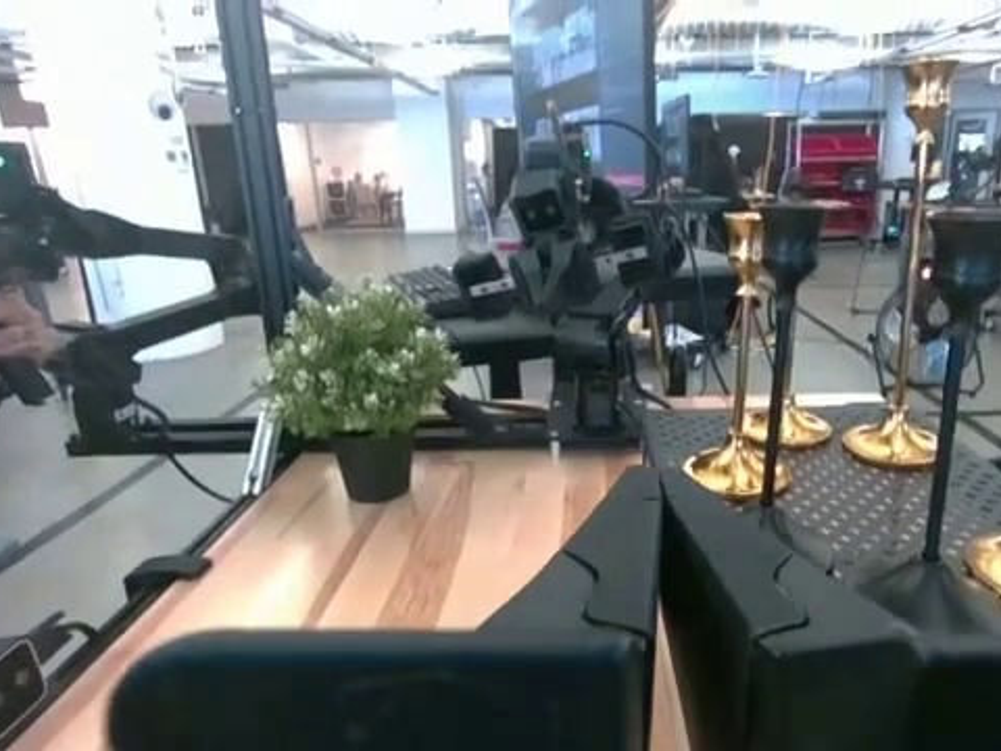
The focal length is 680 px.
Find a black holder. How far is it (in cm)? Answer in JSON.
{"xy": [918, 587], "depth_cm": 27.8}
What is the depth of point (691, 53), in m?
4.741
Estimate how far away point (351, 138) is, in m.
4.597
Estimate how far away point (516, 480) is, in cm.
74.3
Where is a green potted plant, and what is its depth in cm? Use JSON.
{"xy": [363, 357], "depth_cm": 62.7}
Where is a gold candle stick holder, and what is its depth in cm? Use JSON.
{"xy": [724, 468], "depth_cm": 41.6}
